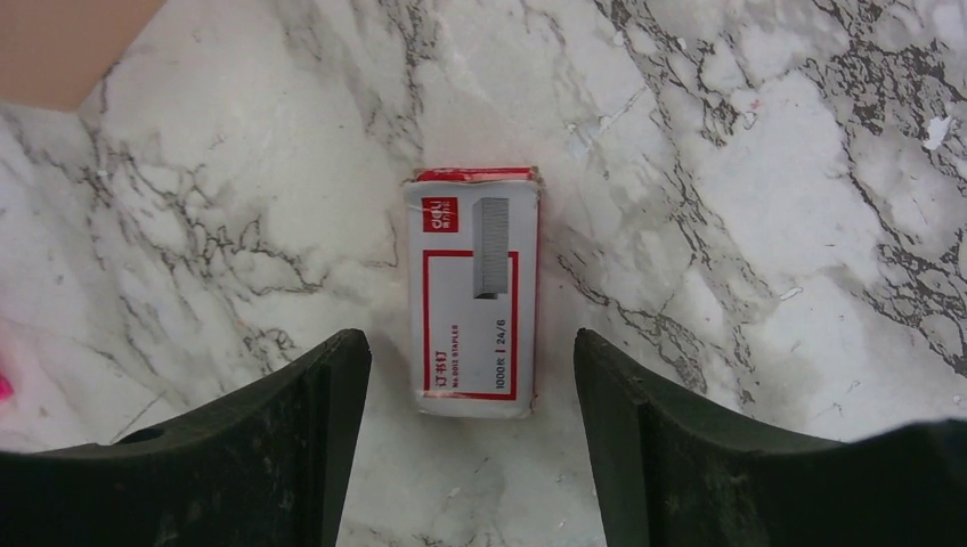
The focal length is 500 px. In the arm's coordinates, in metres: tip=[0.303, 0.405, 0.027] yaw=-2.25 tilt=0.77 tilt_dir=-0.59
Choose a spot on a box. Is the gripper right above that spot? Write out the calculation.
Box: at (471, 215)
Where the gripper would land: (468, 339)
Error right in the image ≈ 0.002 m
Error up in the image ≈ 0.037 m
Image right, in the arm's axes = (cos(yaw), sin(yaw)) = (cos(-2.25), sin(-2.25)) = (-0.628, -0.778)
Image up, in the arm's axes = (-sin(yaw), cos(yaw)) = (0.778, -0.628)
Move = error right * image right + error up * image up = 0.002 * (-0.628, -0.778) + 0.037 * (0.778, -0.628) = (0.028, -0.025) m
Goal = tip + move = (0.303, 0.405) + (0.028, -0.025) = (0.331, 0.380) m
Distance to move = sqrt(0.028^2 + (-0.025)^2) = 0.038 m
Lined up (within 0.02 m)? 0.038 >= 0.02, so no
